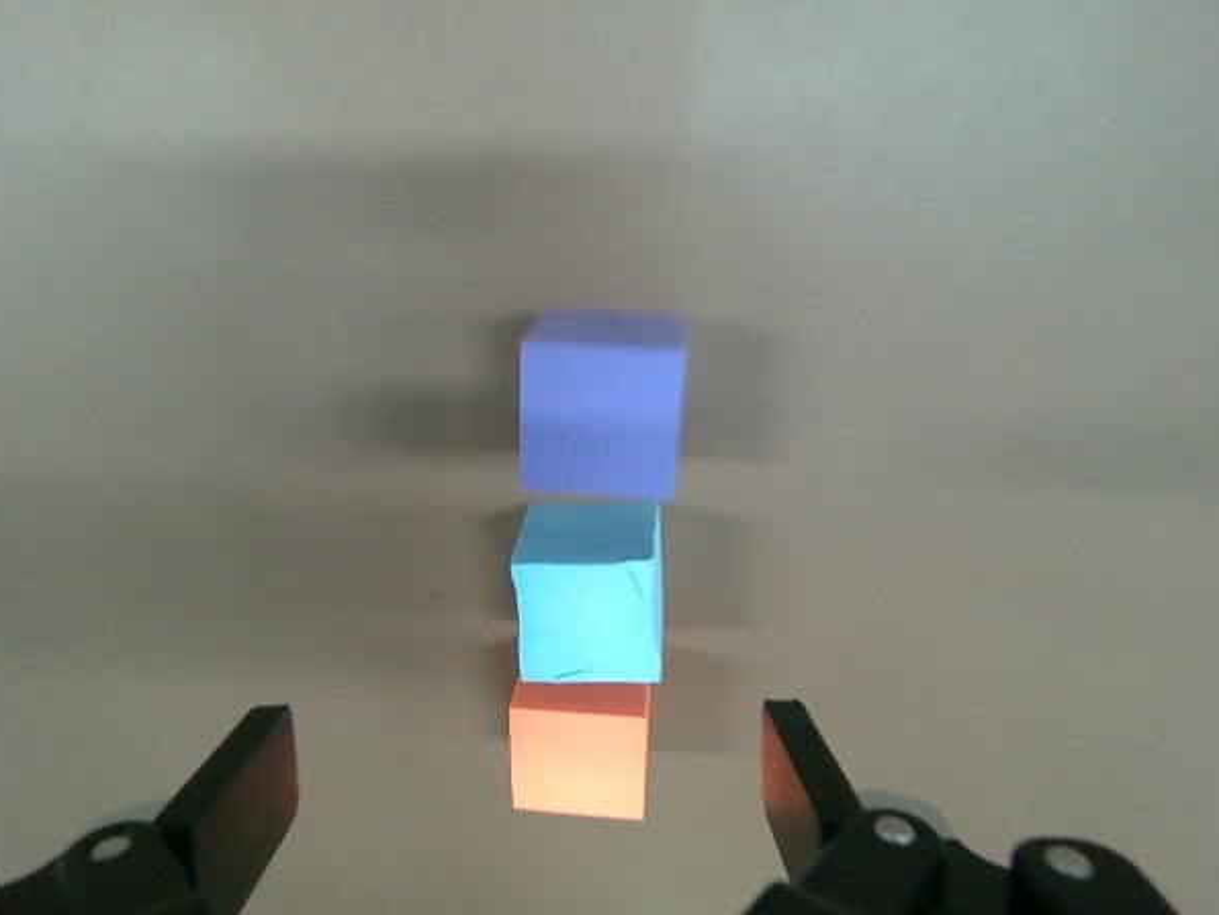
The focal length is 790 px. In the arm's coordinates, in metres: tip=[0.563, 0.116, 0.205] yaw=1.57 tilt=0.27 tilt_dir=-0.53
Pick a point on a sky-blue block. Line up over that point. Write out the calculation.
Sky-blue block: at (588, 557)
Going straight down, the gripper lands at: (605, 444)
Error right in the image ~ -0.008 m
Error up in the image ~ -0.054 m
Image right, in the arm's axes = (cos(yaw), sin(yaw)) = (cos(1.57), sin(1.57)) = (0.001, 1.000)
Image up, in the arm's axes = (-sin(yaw), cos(yaw)) = (-1.000, 0.001)
Move = error right * image right + error up * image up = -0.008 * (0.001, 1.000) + (-0.054) * (-1.000, 0.001) = (0.054, -0.008) m
New position = tip + move = (0.563, 0.116) + (0.054, -0.008) = (0.617, 0.108) m
Distance to move = sqrt(0.054**2 + (-0.008)**2) = 0.055 m
Lined up already (within 0.02 m)? 0.055 >= 0.02, so no
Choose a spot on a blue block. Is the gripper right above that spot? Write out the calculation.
Blue block: at (602, 402)
Going straight down, the gripper lands at: (605, 444)
Error right in the image ~ -0.001 m
Error up in the image ~ 0.017 m
Image right, in the arm's axes = (cos(yaw), sin(yaw)) = (cos(1.57), sin(1.57)) = (0.001, 1.000)
Image up, in the arm's axes = (-sin(yaw), cos(yaw)) = (-1.000, 0.001)
Move = error right * image right + error up * image up = -0.001 * (0.001, 1.000) + 0.017 * (-1.000, 0.001) = (-0.017, -0.001) m
New position = tip + move = (0.563, 0.116) + (-0.017, -0.001) = (0.546, 0.115) m
Distance to move = sqrt((-0.017)**2 + (-0.001)**2) = 0.017 m
Lined up (within 0.02 m)? 0.017 < 0.02, so yes
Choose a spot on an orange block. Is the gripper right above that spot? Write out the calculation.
Orange block: at (579, 735)
Going straight down, the gripper lands at: (605, 444)
Error right in the image ~ -0.012 m
Error up in the image ~ -0.142 m
Image right, in the arm's axes = (cos(yaw), sin(yaw)) = (cos(1.57), sin(1.57)) = (0.001, 1.000)
Image up, in the arm's axes = (-sin(yaw), cos(yaw)) = (-1.000, 0.001)
Move = error right * image right + error up * image up = -0.012 * (0.001, 1.000) + (-0.142) * (-1.000, 0.001) = (0.142, -0.012) m
New position = tip + move = (0.563, 0.116) + (0.142, -0.012) = (0.705, 0.104) m
Distance to move = sqrt(0.142**2 + (-0.012)**2) = 0.143 m
Lined up (within 0.02 m)? 0.143 >= 0.02, so no
